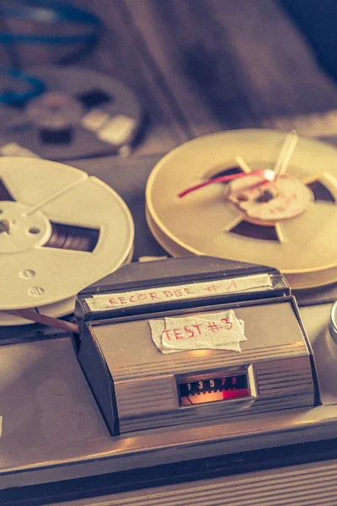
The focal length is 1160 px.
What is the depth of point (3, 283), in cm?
66.3
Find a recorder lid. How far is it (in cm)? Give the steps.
Location: (177, 287)
Edge pixels: (77, 297), (280, 275)
Span in pixels = sqrt((280 - 77)^2 + (297 - 275)^2) = 204 px
Physical span: about 11.4 cm
Distance = focal length * physical span / span in pixels = 1160 * 11.4 / 204 = 64.8 cm
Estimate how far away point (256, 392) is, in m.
0.616
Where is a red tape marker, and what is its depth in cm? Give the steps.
Location: (229, 178)
Edge pixels: (178, 194), (274, 172)
Span in pixels = sqrt((274 - 178)^2 + (194 - 172)^2) = 98 px
Physical span: about 6.3 cm
Distance = focal length * physical span / span in pixels = 1160 * 6.3 / 98 = 74.6 cm
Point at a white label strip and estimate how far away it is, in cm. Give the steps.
Location: (179, 293)
Edge pixels: (88, 304), (270, 281)
Span in pixels = sqrt((270 - 88)^2 + (304 - 281)^2) = 183 px
Physical span: about 10.2 cm
Distance = focal length * physical span / span in pixels = 1160 * 10.2 / 183 = 64.7 cm
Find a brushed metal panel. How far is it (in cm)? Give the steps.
Location: (160, 363)
Edge pixels: (104, 355), (300, 333)
Span in pixels = sqrt((300 - 104)^2 + (355 - 333)^2) = 197 px
Physical span: about 10.5 cm
Distance = focal length * physical span / span in pixels = 1160 * 10.5 / 197 = 61.8 cm
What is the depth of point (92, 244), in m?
0.706
